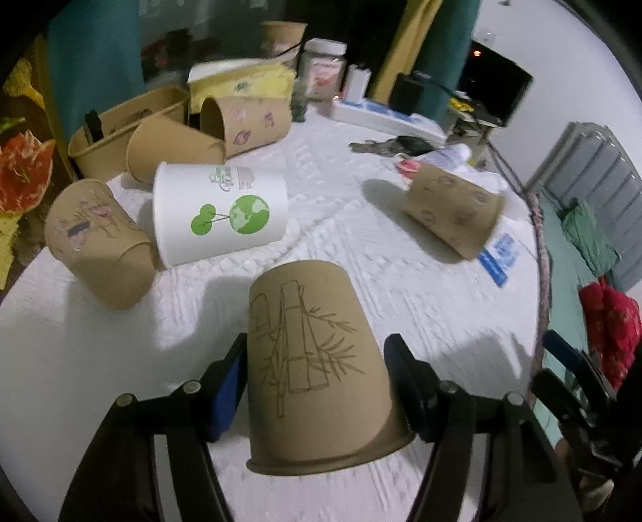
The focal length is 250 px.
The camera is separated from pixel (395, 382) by 9.1 centimeters.
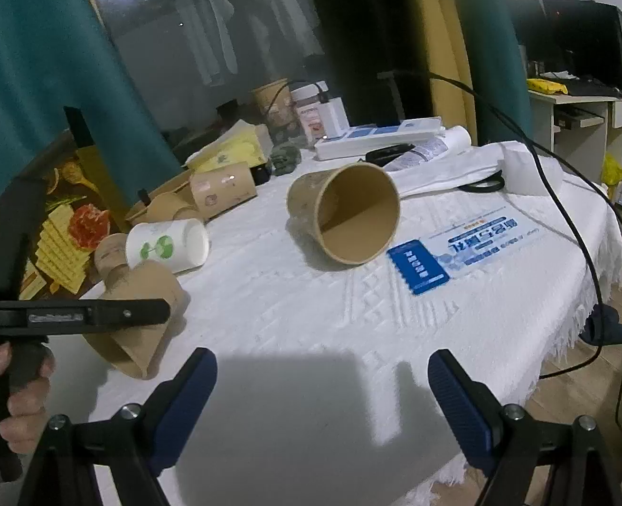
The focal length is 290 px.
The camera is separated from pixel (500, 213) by 21.0 centimeters.
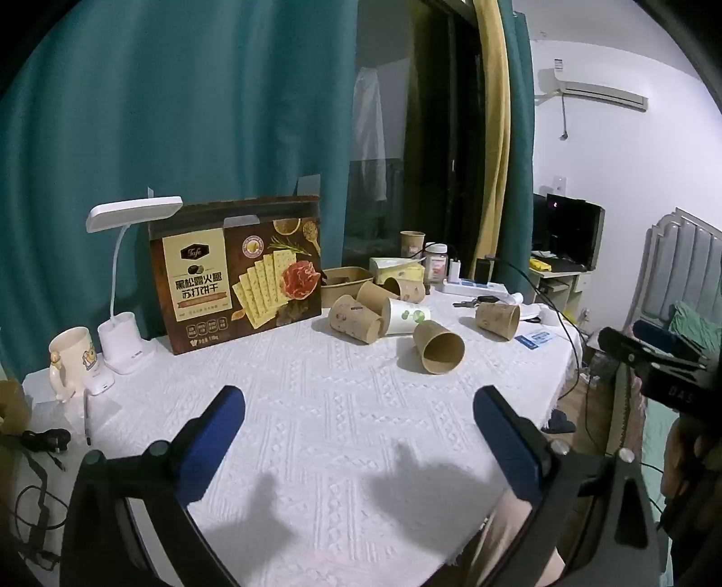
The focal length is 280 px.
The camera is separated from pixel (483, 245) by 109.4 centimeters.
